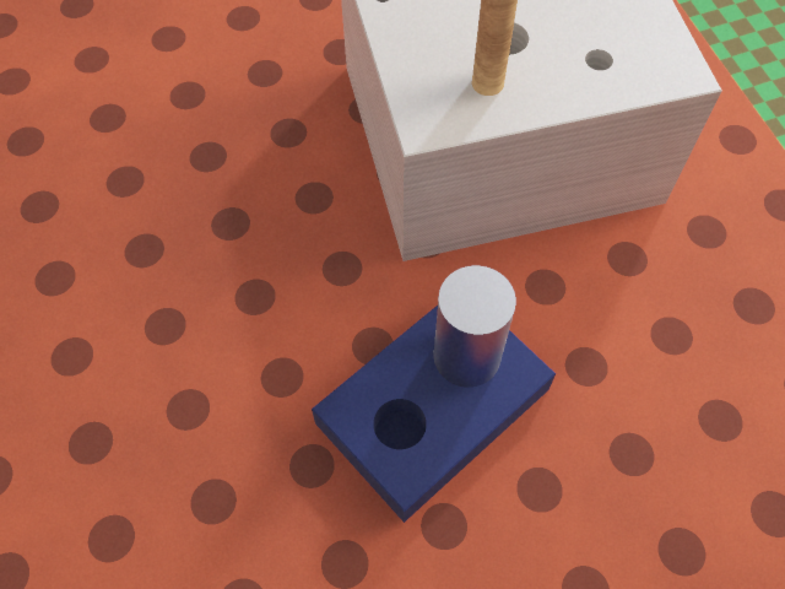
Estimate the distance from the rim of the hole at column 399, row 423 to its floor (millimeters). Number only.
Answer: 13
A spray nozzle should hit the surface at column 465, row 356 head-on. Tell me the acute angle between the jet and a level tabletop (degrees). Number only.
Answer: 0
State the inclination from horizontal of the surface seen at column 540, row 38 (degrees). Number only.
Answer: 0
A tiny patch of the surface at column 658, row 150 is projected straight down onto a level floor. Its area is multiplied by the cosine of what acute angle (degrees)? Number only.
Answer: 90
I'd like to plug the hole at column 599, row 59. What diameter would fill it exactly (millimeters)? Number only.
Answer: 10
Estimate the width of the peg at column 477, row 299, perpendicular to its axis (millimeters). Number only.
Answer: 25
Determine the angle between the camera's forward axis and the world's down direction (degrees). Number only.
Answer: 27
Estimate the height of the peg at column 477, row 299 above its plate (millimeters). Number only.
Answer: 47
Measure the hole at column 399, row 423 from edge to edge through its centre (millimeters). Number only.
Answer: 19
